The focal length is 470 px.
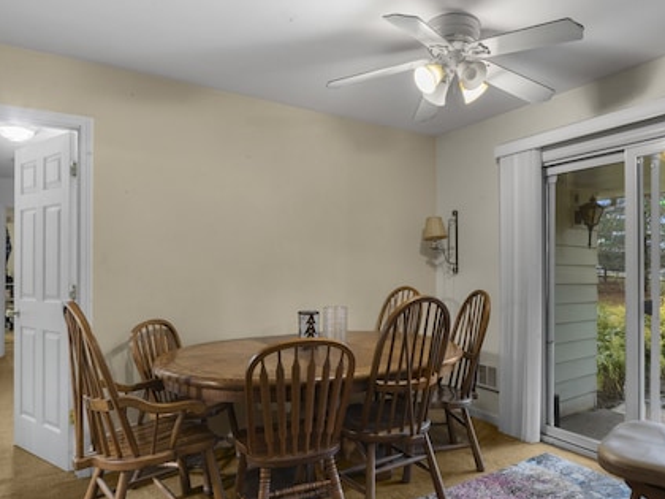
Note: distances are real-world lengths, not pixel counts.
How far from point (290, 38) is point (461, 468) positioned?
2622 millimetres

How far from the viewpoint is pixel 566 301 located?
324 centimetres

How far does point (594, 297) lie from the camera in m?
3.03

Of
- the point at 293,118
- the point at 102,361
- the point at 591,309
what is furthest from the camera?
the point at 293,118

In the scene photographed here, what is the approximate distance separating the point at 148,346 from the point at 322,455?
1.39 m

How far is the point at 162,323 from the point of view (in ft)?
9.90

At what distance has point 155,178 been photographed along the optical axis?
315 centimetres

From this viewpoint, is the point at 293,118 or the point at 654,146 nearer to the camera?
the point at 654,146

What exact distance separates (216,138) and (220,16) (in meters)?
1.05

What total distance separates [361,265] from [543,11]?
2247mm

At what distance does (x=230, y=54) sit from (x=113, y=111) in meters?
0.82

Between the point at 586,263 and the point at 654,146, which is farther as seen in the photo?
the point at 586,263

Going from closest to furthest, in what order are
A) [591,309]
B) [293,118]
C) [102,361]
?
[102,361], [591,309], [293,118]

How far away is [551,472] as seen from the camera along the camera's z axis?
2603 millimetres

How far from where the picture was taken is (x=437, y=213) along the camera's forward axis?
13.8 feet

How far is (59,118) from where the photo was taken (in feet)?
9.62

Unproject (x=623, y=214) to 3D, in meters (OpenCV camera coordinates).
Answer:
(1.86, -0.22, 2.83)

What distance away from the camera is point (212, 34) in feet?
8.43

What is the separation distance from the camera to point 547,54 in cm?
255

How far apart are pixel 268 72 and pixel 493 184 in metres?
1.85

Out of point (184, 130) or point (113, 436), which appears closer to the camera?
point (113, 436)

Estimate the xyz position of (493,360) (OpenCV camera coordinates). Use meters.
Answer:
(1.29, 0.88, 3.62)

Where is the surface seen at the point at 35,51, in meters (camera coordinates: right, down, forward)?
(-1.61, -1.09, 2.89)
